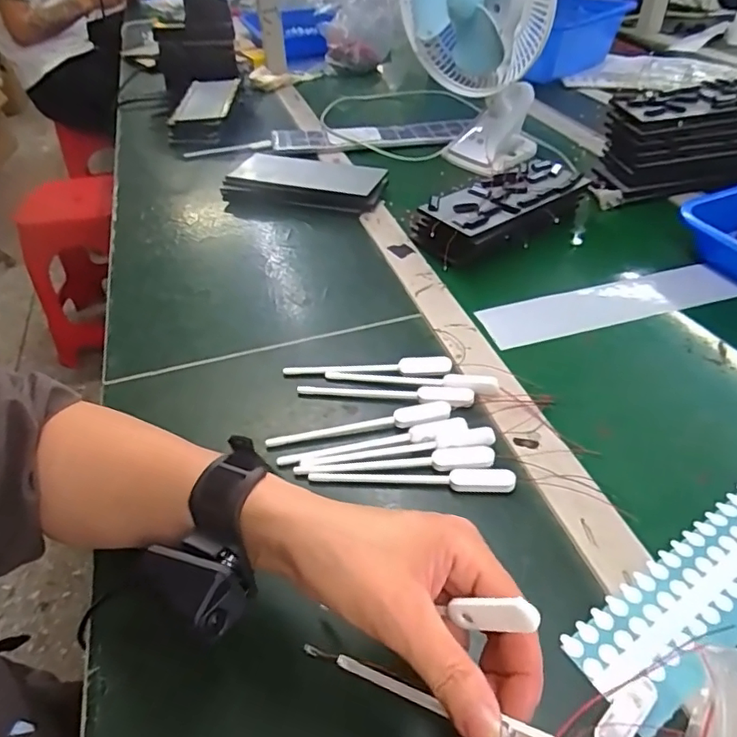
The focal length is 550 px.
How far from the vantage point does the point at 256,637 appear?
320 mm

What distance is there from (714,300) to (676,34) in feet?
3.574

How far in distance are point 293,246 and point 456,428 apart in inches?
13.58

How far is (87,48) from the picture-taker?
1.726 m

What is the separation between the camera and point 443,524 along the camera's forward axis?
261 millimetres

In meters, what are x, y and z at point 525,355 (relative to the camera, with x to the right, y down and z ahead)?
(0.141, -0.012, 0.496)

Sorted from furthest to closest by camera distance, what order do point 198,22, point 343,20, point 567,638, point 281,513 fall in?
1. point 343,20
2. point 198,22
3. point 567,638
4. point 281,513

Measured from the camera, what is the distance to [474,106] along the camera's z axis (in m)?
0.928

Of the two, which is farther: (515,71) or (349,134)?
(349,134)

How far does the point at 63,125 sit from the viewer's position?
1.743 metres

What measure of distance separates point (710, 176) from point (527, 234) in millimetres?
285

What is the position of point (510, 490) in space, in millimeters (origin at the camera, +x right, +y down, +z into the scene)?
(99, 85, 383)

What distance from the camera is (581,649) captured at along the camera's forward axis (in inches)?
12.18

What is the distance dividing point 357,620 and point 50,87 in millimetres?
1963

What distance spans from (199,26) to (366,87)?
0.346m

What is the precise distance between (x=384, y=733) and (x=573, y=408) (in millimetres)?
270

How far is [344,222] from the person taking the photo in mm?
682

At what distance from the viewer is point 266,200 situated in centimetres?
70.9

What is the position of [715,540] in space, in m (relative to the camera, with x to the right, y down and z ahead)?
(0.224, 0.111, 0.355)

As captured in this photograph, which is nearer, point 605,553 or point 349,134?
point 605,553

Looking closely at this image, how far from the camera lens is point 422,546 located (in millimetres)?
251

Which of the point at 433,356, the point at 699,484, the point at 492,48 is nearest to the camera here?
the point at 699,484

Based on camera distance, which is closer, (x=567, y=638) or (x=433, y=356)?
(x=567, y=638)
